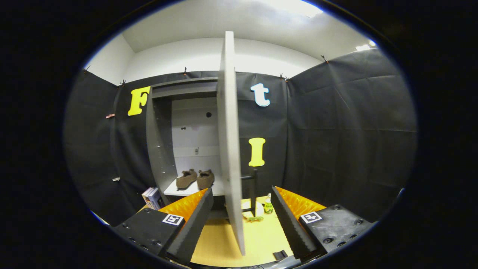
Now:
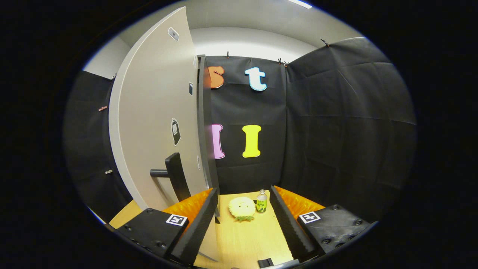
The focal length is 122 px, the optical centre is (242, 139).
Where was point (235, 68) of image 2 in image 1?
[242, 84]
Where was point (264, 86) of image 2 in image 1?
[268, 101]
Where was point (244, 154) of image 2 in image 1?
[250, 164]
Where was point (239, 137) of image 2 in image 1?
[246, 149]
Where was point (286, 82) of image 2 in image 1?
[287, 97]
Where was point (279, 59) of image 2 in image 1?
[281, 75]
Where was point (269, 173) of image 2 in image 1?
[272, 179]
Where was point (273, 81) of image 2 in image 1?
[275, 97]
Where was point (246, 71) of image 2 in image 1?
[252, 88]
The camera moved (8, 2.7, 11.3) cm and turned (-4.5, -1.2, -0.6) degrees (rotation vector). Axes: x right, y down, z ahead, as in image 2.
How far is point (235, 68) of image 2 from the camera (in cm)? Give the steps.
In image 1: (242, 84)
Lens distortion: too large to triangulate
Depth by eye ≈ 87.6 cm
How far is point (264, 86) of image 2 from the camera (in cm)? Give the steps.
In image 1: (268, 101)
Lens distortion: too large to triangulate
Depth by eye ≈ 94.6 cm
